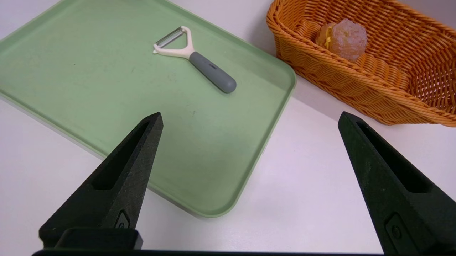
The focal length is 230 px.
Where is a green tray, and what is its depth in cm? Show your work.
Pixel: (71, 89)
Opposite edges: (25, 24), (263, 151)
Size in pixels = sqrt((263 - 25)^2 + (151 - 24)^2) = 270 px
True size ≈ 38.5 cm
Depth = focal length * true size / size in pixels = 230 * 38.5 / 270 = 32.8 cm
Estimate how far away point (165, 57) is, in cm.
35.5
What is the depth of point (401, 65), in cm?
40.7
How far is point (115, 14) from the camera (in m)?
0.376
